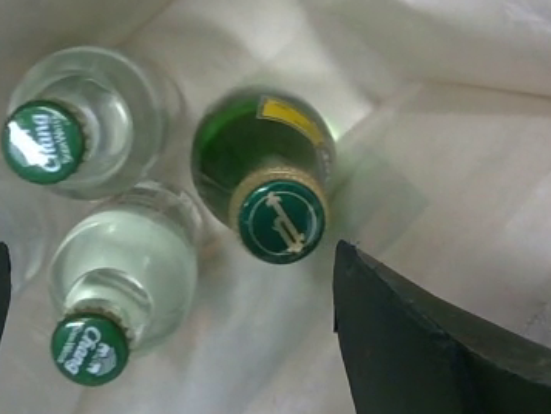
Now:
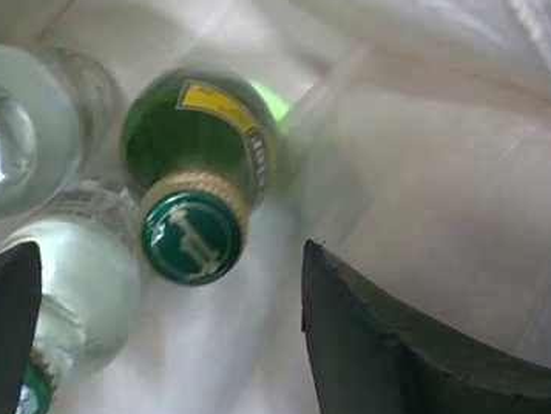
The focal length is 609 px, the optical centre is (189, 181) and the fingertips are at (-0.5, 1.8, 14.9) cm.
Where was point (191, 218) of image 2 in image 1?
[284, 203]
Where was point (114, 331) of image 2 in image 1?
[173, 311]
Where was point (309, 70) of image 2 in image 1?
[364, 99]
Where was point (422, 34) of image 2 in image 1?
[499, 51]
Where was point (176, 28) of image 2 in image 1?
[242, 52]
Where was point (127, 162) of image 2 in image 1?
[201, 164]
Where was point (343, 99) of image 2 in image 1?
[394, 126]
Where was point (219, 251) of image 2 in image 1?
[305, 234]
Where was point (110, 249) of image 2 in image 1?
[174, 239]
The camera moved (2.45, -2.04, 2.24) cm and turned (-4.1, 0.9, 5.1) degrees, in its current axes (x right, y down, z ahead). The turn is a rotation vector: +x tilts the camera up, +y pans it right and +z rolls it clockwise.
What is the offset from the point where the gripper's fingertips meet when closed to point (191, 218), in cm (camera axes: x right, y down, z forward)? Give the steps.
In image 1: (284, 203)
Lens distortion: small
Corrected for the turn = (284, 203) rotated by (4.1, -0.9, -5.1) degrees = (274, 151)
Parallax in x = 274 − 191 = 83 px
Pixels from centre = 274 − 189 = 85 px
Depth = (focal length × move right − pixels from centre × move ahead) ÷ parallax = (609 × 2.45 − 85 × 2.24) ÷ 83 = (1492.05 − 190.4) ÷ 83 = 1301.65 ÷ 83 = 15.7 cm
Right of the camera = (x − centre x) × depth ÷ focal length = (191 − 189) × 15.7 ÷ 609 = 0.1 cm
Down from the camera = (y − centre y) × depth ÷ focal length = (218 − 181) × 15.7 ÷ 609 = 1.0 cm
Offset = (right, down, depth) − fingertips = (0.1, 1.0, 15.7) − (-0.5, 1.8, 14.9) = (0.6, -0.8, 0.8) cm
Between the fingers? maybe
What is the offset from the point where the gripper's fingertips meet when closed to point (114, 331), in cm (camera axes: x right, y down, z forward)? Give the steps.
In image 1: (173, 311)
Lens distortion: small
Corrected for the turn = (173, 311) rotated by (4.1, -0.9, -5.1) degrees = (173, 267)
Parallax in y = 267 − 331 = -64 px
Pixels from centre = 267 − 181 = 86 px
Depth = (focal length × move down − pixels from centre × move ahead) ÷ parallax = (609 × (-2.04) − 86 × 2.24) ÷ (-64) = (-1242.36 − 192.64) ÷ (-64) = -1435 ÷ (-64) = 22.4 cm
Right of the camera = (x − centre x) × depth ÷ focal length = (114 − 189) × 22.4 ÷ 609 = -2.8 cm
Down from the camera = (y − centre y) × depth ÷ focal length = (331 − 181) × 22.4 ÷ 609 = 5.5 cm
Offset = (right, down, depth) − fingertips = (-2.8, 5.5, 22.4) − (-0.5, 1.8, 14.9) = (-2.3, 3.7, 7.5) cm
Between the fingers? no
